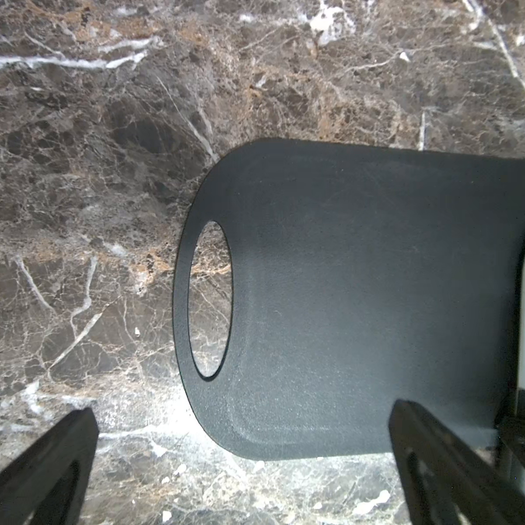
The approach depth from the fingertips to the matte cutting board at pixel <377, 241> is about 5.3 in.
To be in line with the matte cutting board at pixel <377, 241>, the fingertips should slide 4.2 in to the right.
